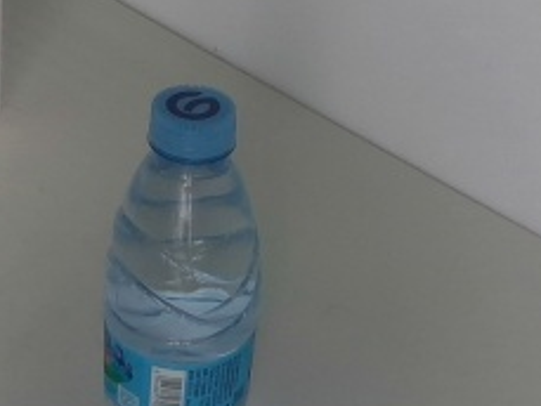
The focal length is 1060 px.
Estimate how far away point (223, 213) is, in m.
0.403
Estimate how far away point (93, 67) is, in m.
0.738
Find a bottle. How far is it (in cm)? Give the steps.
Position in the image: (180, 260)
Edges: (107, 270), (258, 270)
Apparent size = 258 - 107 = 151 px
Actual size ≈ 6.0 cm
Distance = focal length × actual size / apparent size = 1060 × 6.0 / 151 = 42.1 cm
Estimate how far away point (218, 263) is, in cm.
40.9
